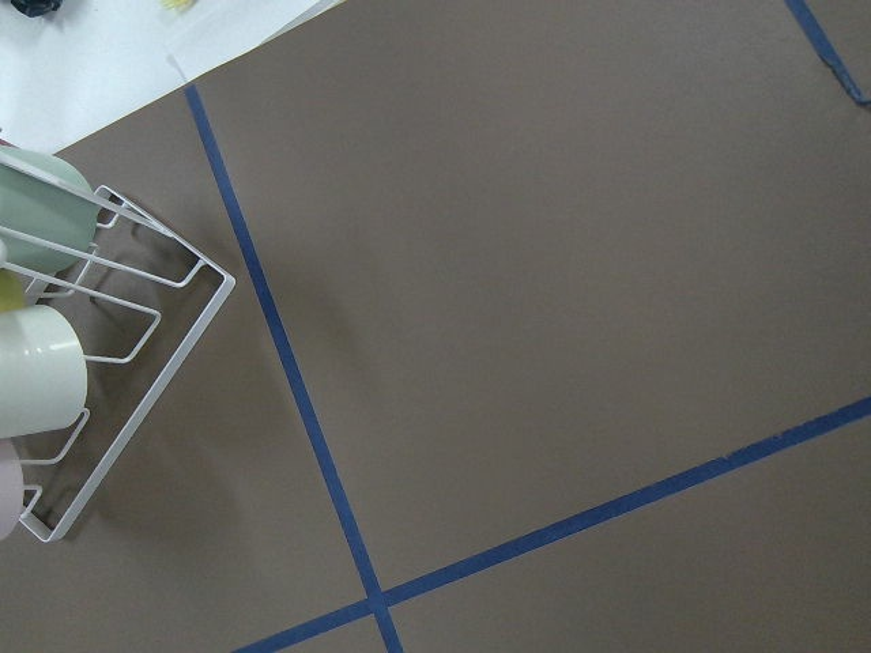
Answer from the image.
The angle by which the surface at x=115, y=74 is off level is 2°.
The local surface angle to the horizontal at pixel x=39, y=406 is 66°.
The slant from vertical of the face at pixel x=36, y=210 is 6°.
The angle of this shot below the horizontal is 77°.
